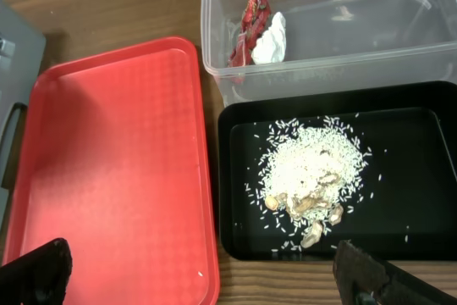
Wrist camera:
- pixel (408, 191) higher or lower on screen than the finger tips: Higher
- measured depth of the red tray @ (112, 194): 386 mm
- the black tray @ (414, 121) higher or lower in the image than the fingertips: Higher
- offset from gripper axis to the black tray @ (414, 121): Right by 254 mm; down by 31 mm
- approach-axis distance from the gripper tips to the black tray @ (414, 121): 243 mm
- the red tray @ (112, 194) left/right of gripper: Left
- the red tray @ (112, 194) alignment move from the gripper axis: Left by 129 mm; down by 143 mm
